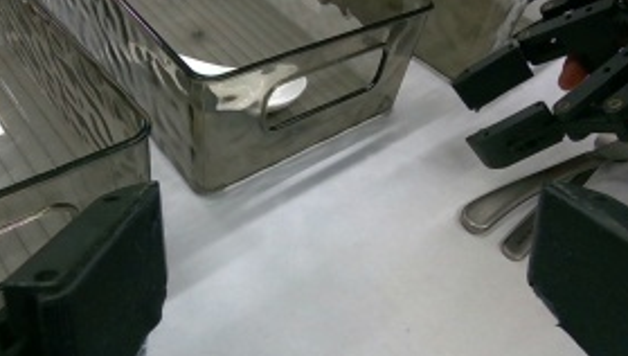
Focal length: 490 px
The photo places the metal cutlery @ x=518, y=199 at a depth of 0.283 m.
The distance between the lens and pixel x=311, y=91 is 0.318 m.
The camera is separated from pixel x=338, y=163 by 0.283 m.
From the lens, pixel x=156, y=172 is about 0.257 m away.
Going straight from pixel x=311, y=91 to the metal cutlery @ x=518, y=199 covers 0.143 m.
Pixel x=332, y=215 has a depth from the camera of 0.257 m.
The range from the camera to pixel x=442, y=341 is 0.218 m.
